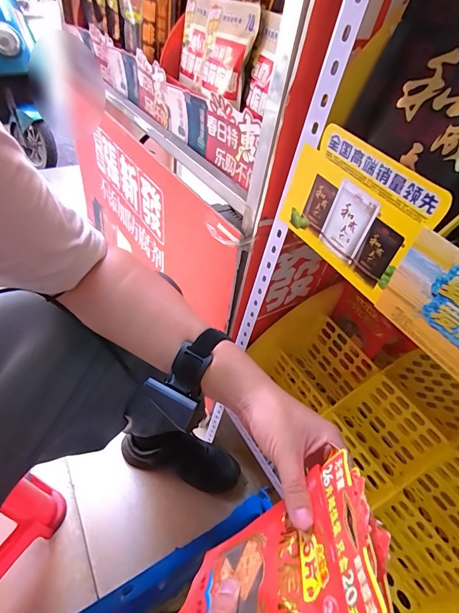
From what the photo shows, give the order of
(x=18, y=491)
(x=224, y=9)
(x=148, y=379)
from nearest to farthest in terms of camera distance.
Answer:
(x=148, y=379) → (x=224, y=9) → (x=18, y=491)

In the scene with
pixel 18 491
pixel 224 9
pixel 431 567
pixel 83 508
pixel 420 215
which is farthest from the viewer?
pixel 83 508

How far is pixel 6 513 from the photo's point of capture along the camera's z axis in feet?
1.973

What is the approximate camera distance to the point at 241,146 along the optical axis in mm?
475

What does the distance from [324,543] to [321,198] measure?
0.307 meters

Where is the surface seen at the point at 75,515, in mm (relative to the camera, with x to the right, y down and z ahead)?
(-336, 455, 746)

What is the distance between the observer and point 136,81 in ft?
2.232

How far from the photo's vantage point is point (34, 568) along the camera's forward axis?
68.0cm

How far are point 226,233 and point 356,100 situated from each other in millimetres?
219

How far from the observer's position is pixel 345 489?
0.263 meters

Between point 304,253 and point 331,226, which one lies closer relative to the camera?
point 331,226

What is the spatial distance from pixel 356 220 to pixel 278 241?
124mm

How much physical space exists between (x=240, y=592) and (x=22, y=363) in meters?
0.320

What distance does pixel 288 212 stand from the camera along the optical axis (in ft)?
1.320

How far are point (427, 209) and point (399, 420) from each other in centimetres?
47.7

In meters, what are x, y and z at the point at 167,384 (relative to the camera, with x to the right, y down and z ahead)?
(-0.068, 0.084, 0.376)

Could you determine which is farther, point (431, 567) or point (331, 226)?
point (431, 567)

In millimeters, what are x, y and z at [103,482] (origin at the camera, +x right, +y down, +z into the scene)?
(-295, 409, 800)

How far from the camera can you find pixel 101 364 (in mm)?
408

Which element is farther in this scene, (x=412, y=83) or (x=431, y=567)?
(x=431, y=567)

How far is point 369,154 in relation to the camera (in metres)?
0.299

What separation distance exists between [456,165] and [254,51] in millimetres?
290

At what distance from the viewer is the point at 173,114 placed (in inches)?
23.13
